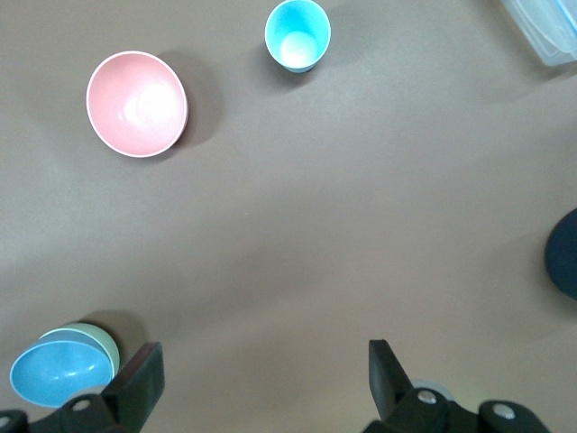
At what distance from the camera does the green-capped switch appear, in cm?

not in view

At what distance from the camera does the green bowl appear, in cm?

53.5

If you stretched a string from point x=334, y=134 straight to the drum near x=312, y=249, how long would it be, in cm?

drum not visible

